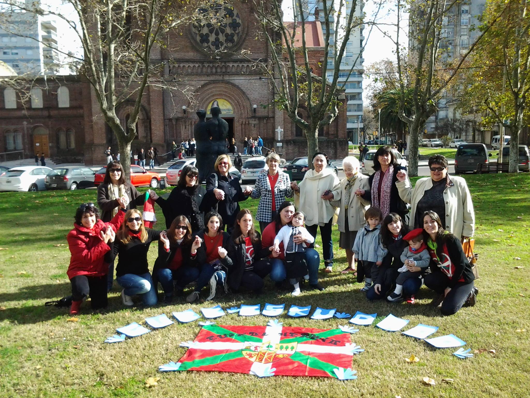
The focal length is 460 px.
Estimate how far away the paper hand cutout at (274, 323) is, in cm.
514.5
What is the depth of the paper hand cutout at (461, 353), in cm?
429.7
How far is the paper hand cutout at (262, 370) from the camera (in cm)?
405.9
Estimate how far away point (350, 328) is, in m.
4.953
